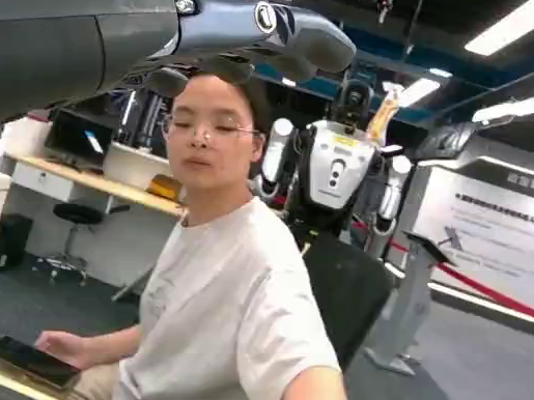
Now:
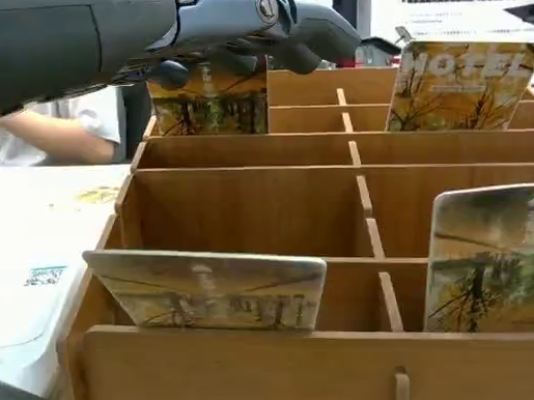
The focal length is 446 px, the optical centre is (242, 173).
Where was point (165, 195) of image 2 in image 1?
out of view
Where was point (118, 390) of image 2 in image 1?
out of view
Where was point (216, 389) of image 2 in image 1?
out of view
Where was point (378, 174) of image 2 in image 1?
out of view
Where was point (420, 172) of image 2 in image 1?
out of view
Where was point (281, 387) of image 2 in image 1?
out of view
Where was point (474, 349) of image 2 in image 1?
out of view
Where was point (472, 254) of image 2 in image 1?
out of view
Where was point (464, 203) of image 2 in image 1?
out of view
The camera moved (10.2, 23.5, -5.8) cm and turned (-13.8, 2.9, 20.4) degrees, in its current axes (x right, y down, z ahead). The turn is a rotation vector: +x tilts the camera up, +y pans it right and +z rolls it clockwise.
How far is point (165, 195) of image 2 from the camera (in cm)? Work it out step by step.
Match in image 1: out of view, so can't triangulate
Depth ≈ 19.9 cm
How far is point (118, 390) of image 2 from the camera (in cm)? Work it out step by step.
Match in image 1: out of view, so can't triangulate
Depth ≈ 14.0 cm
